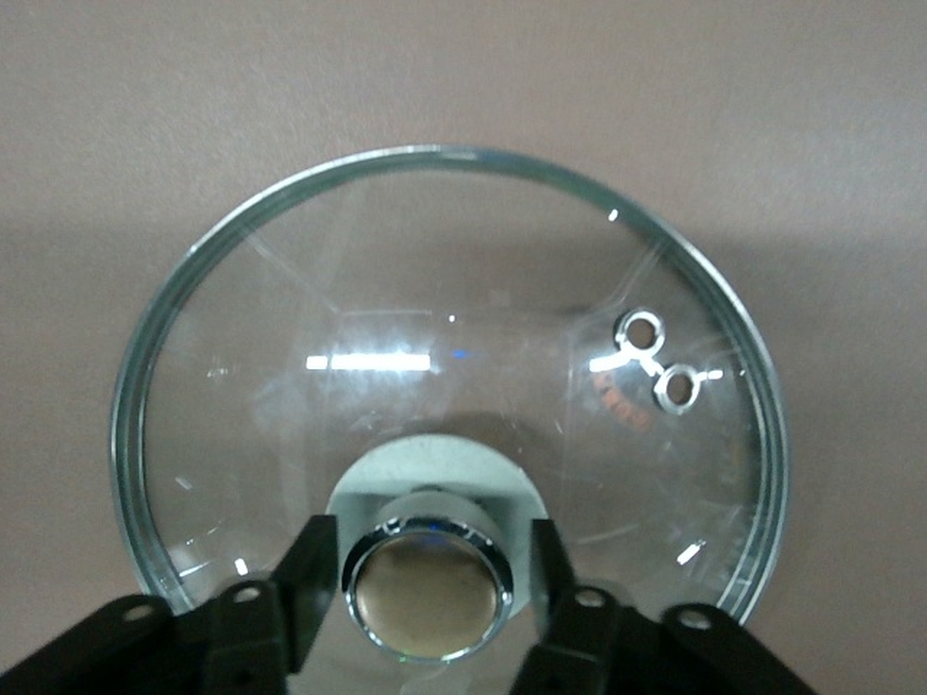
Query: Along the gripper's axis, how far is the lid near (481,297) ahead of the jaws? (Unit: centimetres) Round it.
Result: 3 centimetres.
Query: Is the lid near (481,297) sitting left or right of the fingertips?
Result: Right.
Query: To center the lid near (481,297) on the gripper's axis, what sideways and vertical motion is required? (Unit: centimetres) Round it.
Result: Right 1 centimetre; up 8 centimetres.
